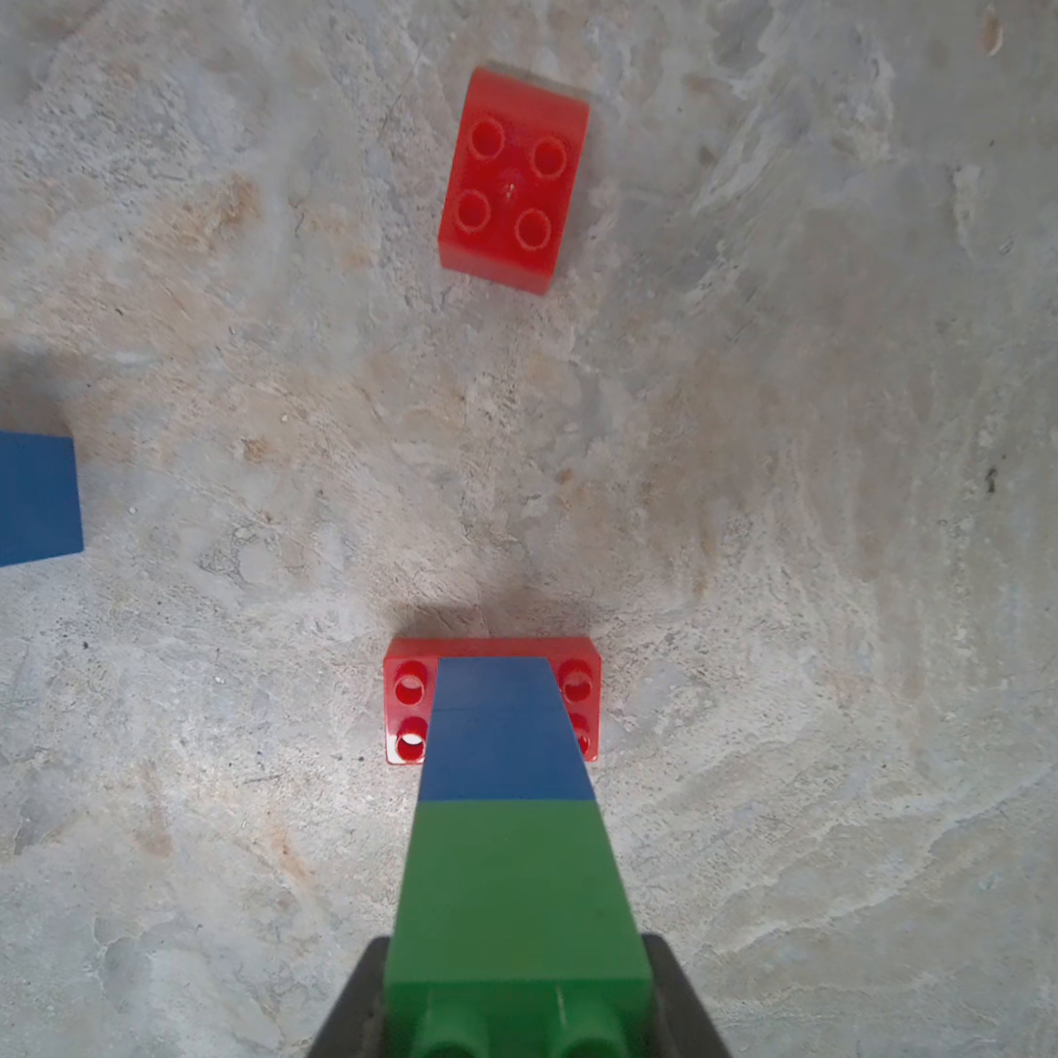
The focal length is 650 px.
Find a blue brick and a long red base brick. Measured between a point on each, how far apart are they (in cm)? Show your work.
Blue brick: pixel (502, 743), depth ≈ 13.1 cm
Long red base brick: pixel (408, 703), depth ≈ 19.0 cm
Offset in the image plane ≈ 2.9 cm
Depth offset = 19.0 - 13.1 = 5.9 cm
Total distance = sqrt(offset in the image plane^2 + depth offset^2) = sqrt(2.9^2 + 5.9^2) = 6.6 cm
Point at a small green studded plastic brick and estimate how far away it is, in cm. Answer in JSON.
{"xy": [517, 904], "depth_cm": 8.5}
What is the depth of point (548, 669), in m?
0.17
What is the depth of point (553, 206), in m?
0.17
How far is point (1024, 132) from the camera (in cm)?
19.5
